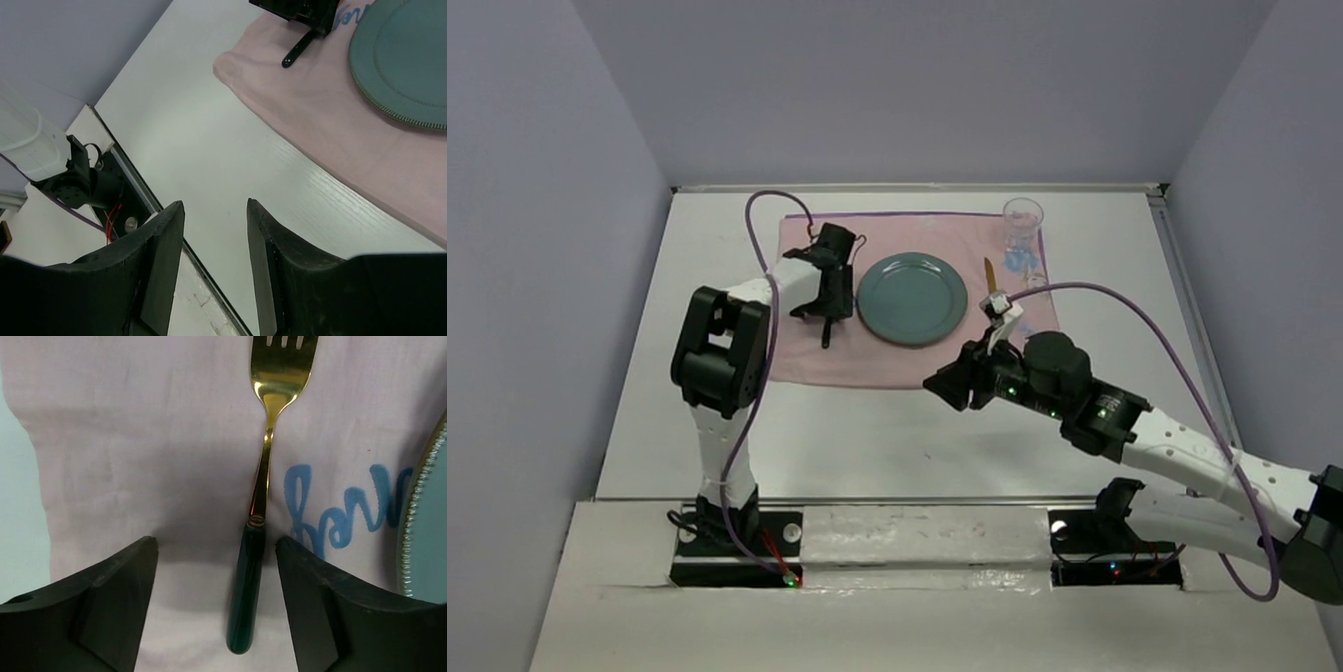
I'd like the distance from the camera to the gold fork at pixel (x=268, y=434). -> ~12.3 cm
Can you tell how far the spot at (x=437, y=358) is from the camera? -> ~10.4 cm
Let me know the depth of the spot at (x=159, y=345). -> ~11.9 cm
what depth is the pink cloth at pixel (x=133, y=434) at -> ~13.5 cm
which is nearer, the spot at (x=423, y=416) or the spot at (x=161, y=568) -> the spot at (x=423, y=416)
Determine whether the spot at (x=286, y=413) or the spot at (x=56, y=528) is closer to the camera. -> the spot at (x=286, y=413)
